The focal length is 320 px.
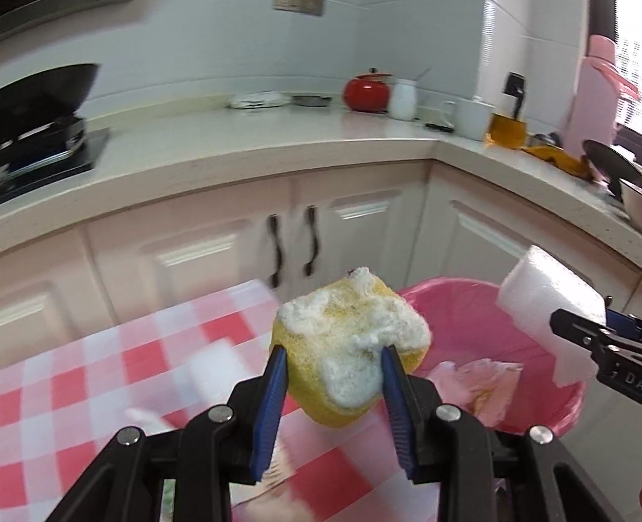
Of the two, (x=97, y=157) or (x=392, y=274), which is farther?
(x=392, y=274)

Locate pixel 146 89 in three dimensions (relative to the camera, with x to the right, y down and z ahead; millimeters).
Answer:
(-482, -474, 683)

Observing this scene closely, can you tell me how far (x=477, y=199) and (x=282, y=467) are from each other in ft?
1.688

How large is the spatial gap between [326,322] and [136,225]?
31.7 cm

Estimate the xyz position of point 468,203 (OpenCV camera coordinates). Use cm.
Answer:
(27.0, -10.9, 53.2)

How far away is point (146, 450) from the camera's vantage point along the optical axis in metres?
0.061

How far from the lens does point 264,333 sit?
0.382 m

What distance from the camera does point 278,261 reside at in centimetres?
47.9

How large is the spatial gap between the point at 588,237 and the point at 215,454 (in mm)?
512

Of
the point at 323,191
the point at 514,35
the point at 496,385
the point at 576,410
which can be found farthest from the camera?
the point at 514,35

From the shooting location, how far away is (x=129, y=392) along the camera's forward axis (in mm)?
284

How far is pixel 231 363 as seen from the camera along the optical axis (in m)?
0.264

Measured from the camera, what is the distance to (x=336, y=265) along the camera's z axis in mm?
584

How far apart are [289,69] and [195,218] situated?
29.24 inches

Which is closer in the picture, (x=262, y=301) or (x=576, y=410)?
(x=576, y=410)

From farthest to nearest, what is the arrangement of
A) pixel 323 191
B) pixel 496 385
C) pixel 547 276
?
1. pixel 323 191
2. pixel 496 385
3. pixel 547 276

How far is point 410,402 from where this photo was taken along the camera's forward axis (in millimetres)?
81

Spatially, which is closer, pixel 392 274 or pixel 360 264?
pixel 360 264

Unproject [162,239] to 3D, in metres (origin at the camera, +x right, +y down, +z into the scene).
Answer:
(-0.206, -0.029, 0.375)

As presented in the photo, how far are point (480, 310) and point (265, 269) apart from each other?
1.073 feet

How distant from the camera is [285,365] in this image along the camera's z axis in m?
0.116

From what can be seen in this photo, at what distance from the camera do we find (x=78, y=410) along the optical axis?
0.246m

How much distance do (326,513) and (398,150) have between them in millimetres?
497
